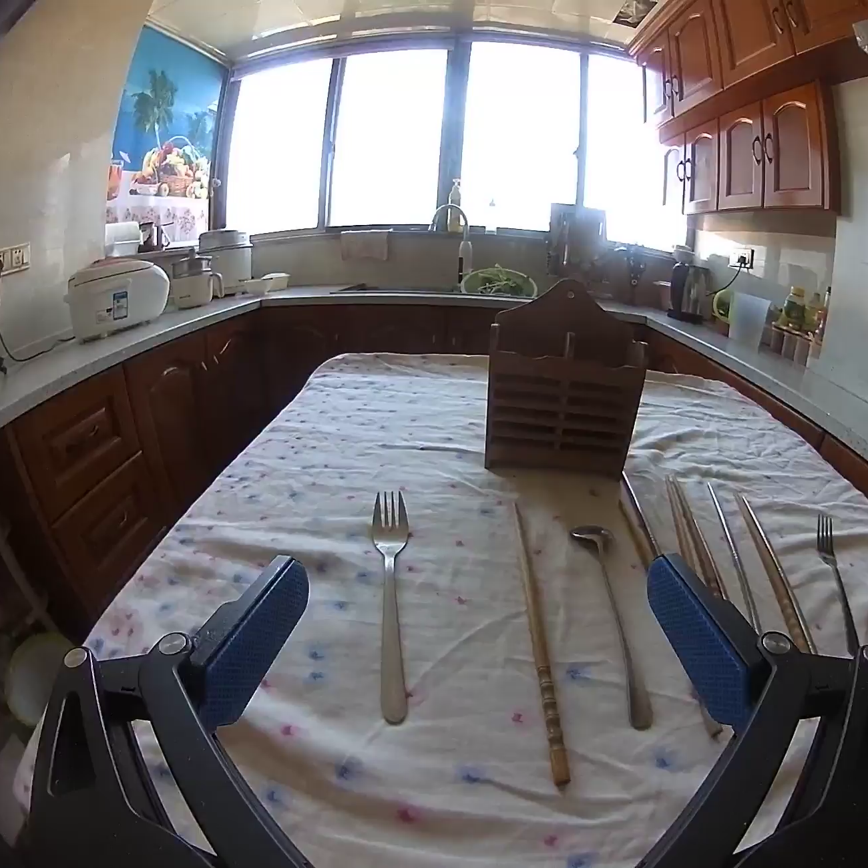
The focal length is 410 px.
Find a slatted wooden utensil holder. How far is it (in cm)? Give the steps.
Pixel: (567, 368)
Endpoints: (488, 370), (643, 382)
Apparent size = √((643 − 488)² + (382 − 370)²) = 155 px
True size ≈ 14.3 cm
Depth = focal length × true size ÷ apparent size = 410 × 14.3 ÷ 155 = 37.8 cm
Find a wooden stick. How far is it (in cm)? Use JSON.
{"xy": [559, 760], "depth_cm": 14.7}
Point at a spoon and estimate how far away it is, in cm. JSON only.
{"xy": [593, 537], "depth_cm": 30.5}
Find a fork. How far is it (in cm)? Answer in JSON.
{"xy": [388, 523], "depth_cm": 31.0}
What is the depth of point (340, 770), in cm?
13.5
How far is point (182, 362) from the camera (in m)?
0.935
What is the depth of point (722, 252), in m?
1.586
